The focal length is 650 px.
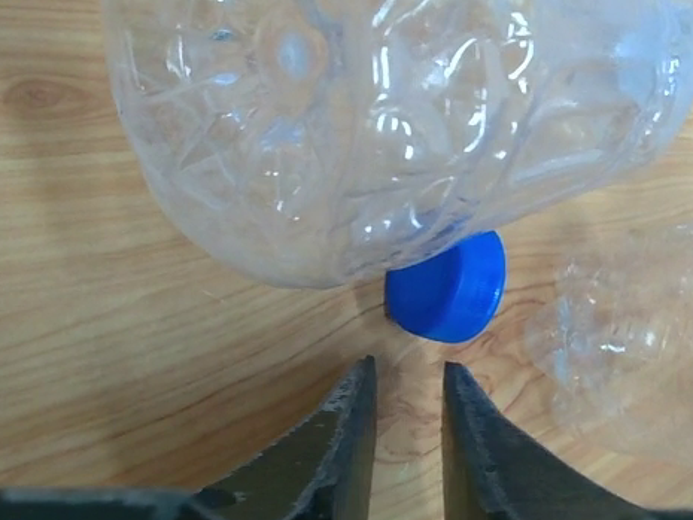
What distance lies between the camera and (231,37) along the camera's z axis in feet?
0.305

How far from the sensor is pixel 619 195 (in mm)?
226

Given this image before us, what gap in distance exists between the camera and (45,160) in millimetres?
119

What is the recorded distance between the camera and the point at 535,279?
193mm

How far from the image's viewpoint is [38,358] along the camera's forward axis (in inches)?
4.49

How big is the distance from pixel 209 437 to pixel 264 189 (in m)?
0.061

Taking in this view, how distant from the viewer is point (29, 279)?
0.115m

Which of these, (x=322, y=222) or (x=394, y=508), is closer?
(x=322, y=222)

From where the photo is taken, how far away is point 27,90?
0.118 meters

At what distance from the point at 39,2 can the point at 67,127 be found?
0.072 feet

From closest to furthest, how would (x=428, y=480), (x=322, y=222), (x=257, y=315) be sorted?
(x=322, y=222) → (x=257, y=315) → (x=428, y=480)

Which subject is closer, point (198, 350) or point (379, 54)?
point (379, 54)

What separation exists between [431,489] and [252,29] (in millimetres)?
119

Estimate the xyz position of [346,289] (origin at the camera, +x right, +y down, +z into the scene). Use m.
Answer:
(0.000, 0.007, 0.152)

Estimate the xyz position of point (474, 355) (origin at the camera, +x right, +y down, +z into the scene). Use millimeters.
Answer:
(36, 26, 174)

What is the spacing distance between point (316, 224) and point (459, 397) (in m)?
0.047

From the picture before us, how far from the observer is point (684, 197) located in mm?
255

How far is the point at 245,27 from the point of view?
0.303 feet

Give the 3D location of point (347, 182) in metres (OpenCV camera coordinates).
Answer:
(0.000, -0.010, 0.087)

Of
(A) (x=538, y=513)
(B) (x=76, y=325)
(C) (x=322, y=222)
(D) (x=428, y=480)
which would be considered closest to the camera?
(A) (x=538, y=513)

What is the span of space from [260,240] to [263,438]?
5.9 cm
